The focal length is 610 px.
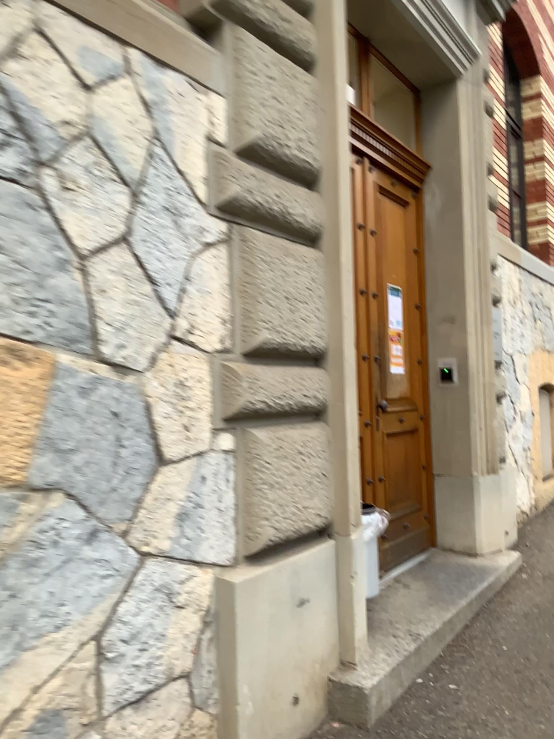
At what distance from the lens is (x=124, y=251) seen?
1927mm

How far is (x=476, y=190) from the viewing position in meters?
4.41

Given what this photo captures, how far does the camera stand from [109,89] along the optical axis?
6.28 ft

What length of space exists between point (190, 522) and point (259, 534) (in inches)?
13.0

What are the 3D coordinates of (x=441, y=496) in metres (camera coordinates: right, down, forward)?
(1.17, 0.96, 4.32)

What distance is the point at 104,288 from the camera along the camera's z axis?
186 centimetres

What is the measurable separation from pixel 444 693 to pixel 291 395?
4.91 ft

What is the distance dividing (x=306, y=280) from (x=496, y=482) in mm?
2963

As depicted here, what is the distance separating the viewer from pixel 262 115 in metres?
2.47

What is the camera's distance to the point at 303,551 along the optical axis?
8.20 ft

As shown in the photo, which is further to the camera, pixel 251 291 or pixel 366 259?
pixel 366 259

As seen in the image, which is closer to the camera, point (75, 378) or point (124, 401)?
point (75, 378)

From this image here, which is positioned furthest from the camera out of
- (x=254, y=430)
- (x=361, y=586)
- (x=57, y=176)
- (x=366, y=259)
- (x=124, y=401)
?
(x=366, y=259)

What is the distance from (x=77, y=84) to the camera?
71.5 inches

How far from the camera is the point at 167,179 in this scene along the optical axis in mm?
2092

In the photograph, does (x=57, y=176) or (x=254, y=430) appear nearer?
(x=57, y=176)

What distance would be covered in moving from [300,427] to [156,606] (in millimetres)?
921

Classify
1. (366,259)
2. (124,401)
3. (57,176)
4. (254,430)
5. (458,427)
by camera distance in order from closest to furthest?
(57,176) < (124,401) < (254,430) < (366,259) < (458,427)

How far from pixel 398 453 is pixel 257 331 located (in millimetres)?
2231

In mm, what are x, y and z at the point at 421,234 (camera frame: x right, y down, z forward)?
(1065, -933, 4469)

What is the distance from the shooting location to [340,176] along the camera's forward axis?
9.28ft

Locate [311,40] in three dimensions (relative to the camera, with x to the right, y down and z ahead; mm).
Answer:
(160, -1428, 2719)

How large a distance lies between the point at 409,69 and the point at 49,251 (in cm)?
351
